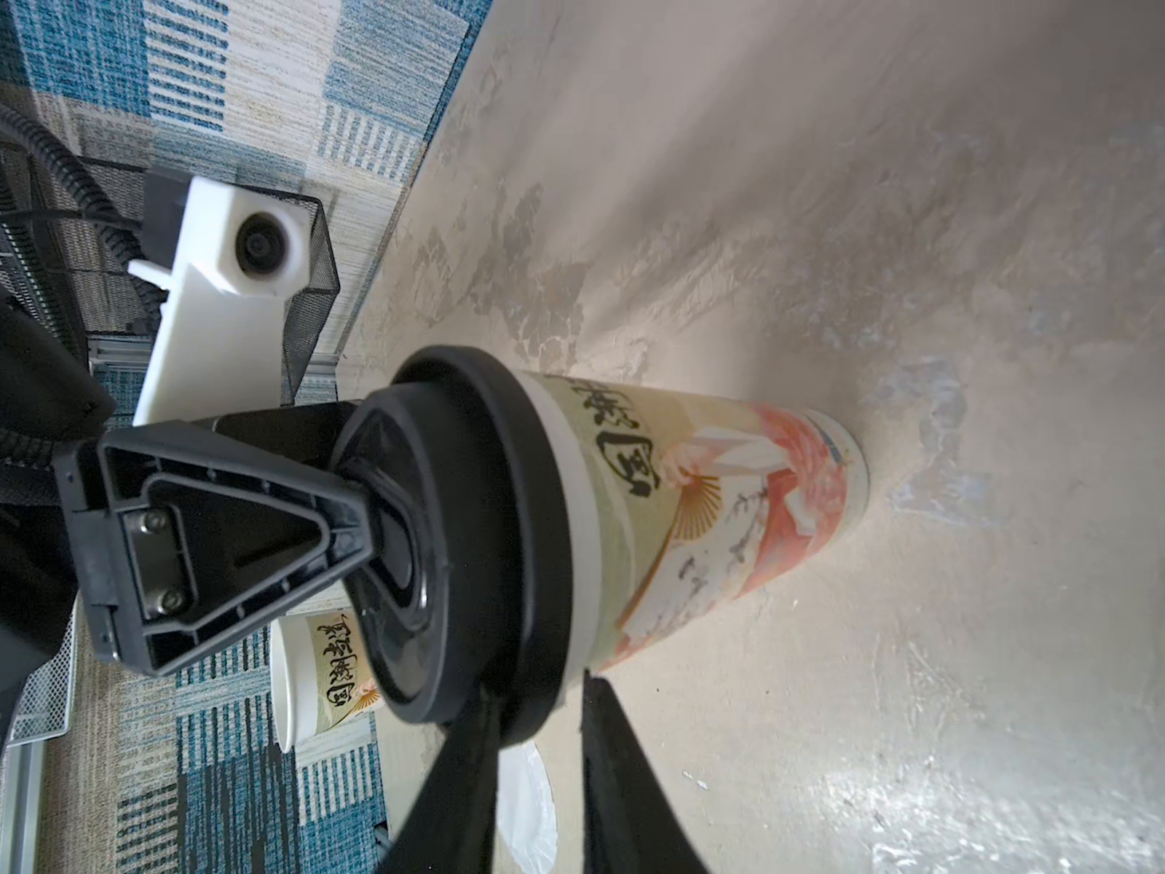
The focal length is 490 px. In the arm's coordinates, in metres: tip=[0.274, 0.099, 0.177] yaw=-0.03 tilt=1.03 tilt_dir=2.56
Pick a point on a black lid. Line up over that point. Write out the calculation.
Black lid: pixel (464, 593)
Spot straight below the gripper: (544, 712)
Offset right in the picture ≈ -0.005 m
Offset up in the picture ≈ 0.023 m
Picture right, in the arm's axes = (cos(yaw), sin(yaw)) = (cos(-0.03), sin(-0.03)) = (1.000, -0.030)
Picture up, in the arm's axes = (-sin(yaw), cos(yaw)) = (0.030, 1.000)
Move = offset right * picture right + offset up * picture up = -0.005 * (1.000, -0.030) + 0.023 * (0.030, 1.000) = (-0.004, 0.023) m
Goal = tip + move = (0.274, 0.099) + (-0.004, 0.023) = (0.270, 0.122) m
Length of the move = sqrt((-0.004)^2 + 0.023^2) = 0.023 m
Lined up before moving (within 0.02 m)? 0.023 >= 0.02, so no
